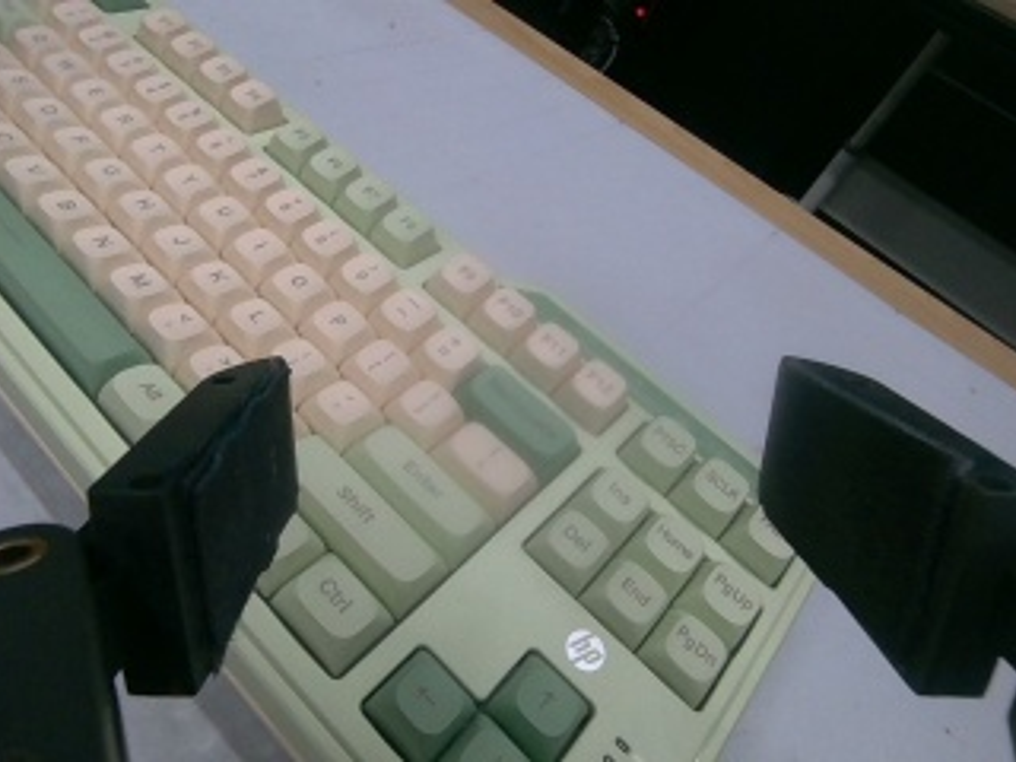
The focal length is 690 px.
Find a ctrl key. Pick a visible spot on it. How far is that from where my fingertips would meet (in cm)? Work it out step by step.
Where the fingertips would meet: pixel (529, 434), depth: about 11.2 cm
Ctrl key: pixel (325, 604), depth: about 15.1 cm
Ahead = object depth - fingertip depth = 15.1 - 11.2 = 3.9 cm
Right of the fingertips: about -4.1 cm
Down from the fingertips: about 4.0 cm
Straight-line distance = sqrt(ahead^2 + right^2 + down^2) = sqrt(3.9^2 + (-4.1)^2 + 4.0^2) = 6.9 cm
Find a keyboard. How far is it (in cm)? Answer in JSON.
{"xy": [534, 582], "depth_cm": 17.5}
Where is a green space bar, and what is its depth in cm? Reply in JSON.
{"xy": [68, 315], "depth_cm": 18.0}
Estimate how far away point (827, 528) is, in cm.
8.9
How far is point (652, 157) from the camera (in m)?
0.418
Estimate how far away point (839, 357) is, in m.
0.334
